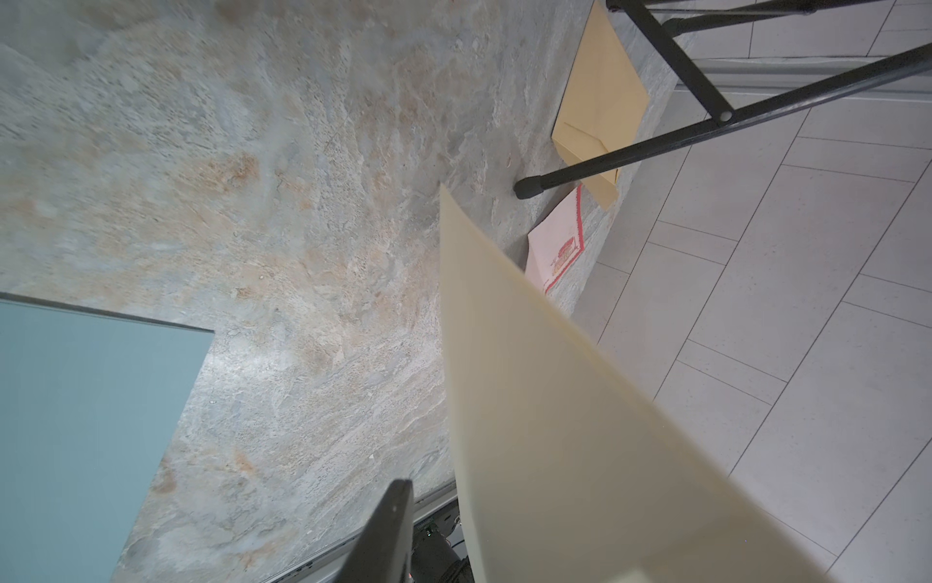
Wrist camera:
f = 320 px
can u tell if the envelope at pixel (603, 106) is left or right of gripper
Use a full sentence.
The side of the gripper that the envelope at pixel (603, 106) is on is the right.
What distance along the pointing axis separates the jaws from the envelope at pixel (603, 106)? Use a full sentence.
In the pointing direction, the distance still to close between the jaws and the envelope at pixel (603, 106) is 36.6 cm.
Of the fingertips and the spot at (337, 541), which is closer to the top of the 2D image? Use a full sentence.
The fingertips are closer to the top edge than the spot at (337, 541).
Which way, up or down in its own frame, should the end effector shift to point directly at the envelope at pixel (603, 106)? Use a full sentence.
For pointing at the envelope at pixel (603, 106), the required vertical shift in the tool frame is up.
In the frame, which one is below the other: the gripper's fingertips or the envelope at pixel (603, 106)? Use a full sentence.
In the frame, the gripper's fingertips are below the envelope at pixel (603, 106).
